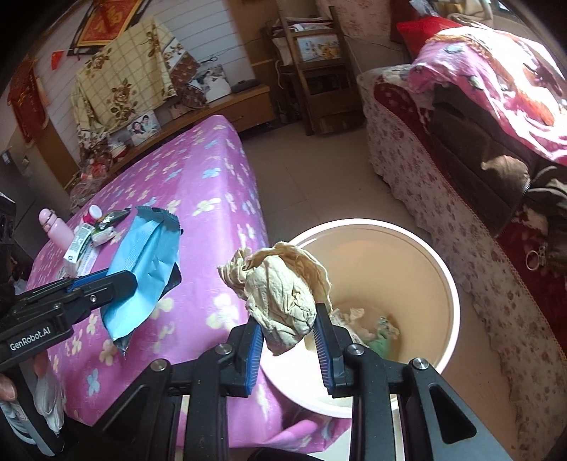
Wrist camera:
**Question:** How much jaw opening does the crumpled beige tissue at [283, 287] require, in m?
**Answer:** 0.043 m.

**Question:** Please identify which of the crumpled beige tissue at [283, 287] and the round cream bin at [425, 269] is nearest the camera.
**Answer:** The crumpled beige tissue.

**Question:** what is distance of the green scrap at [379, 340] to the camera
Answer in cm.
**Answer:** 37.9 cm.

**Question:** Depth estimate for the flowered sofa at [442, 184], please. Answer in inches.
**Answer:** 16.6 in.

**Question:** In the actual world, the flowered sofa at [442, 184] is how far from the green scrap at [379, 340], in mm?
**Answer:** 400 mm.

